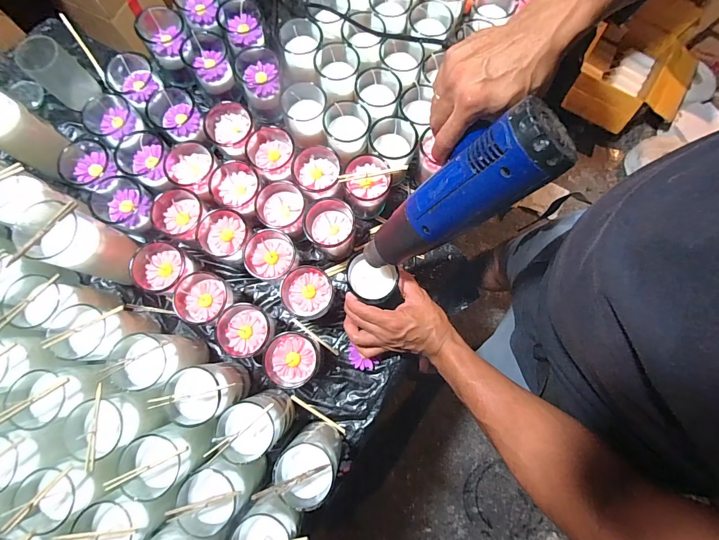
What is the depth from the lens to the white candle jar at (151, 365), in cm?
46.0
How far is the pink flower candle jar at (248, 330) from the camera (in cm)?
50.8
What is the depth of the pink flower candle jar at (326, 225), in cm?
53.0
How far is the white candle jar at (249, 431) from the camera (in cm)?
44.0
